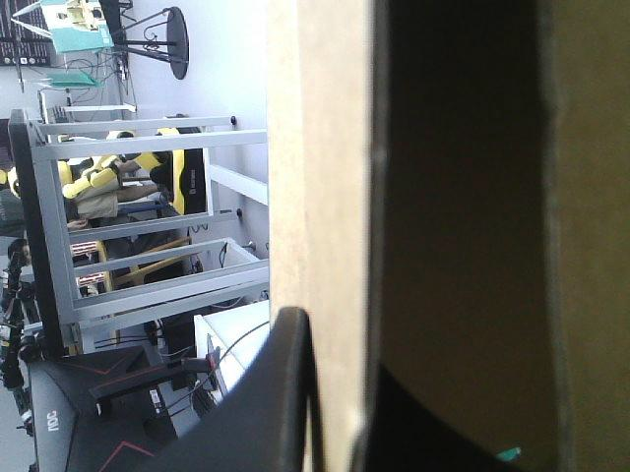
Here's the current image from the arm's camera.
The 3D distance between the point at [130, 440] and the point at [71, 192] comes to 246 cm.
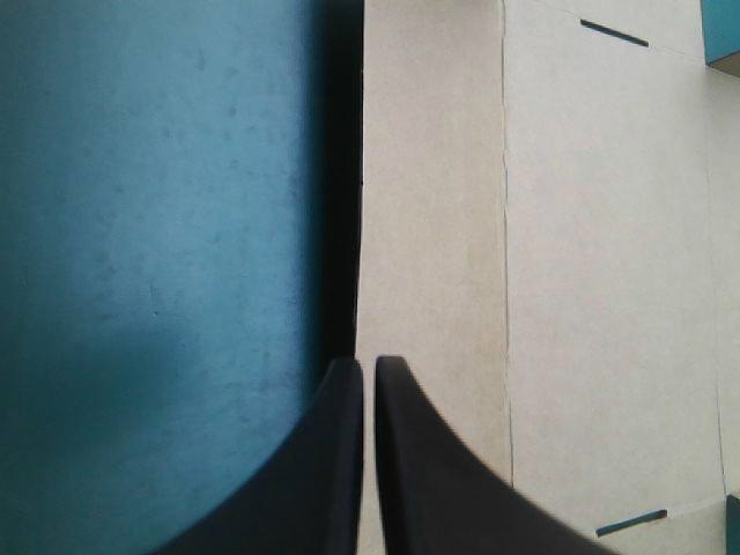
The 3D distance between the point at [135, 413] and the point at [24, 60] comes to 13 cm.
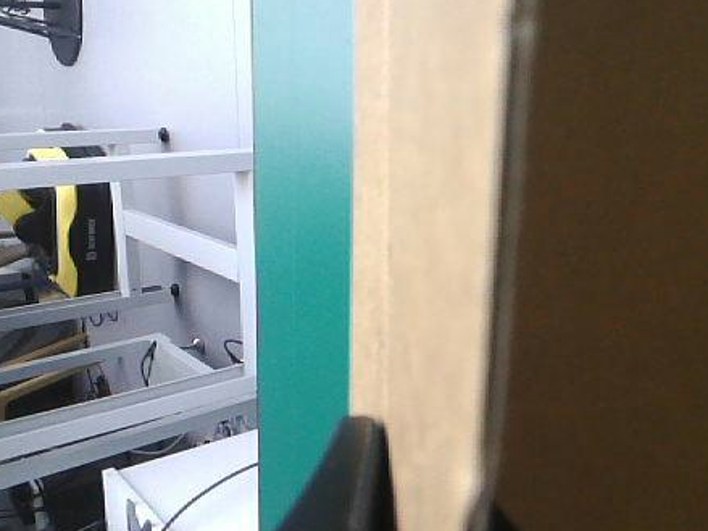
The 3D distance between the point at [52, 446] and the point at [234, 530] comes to 72 cm.
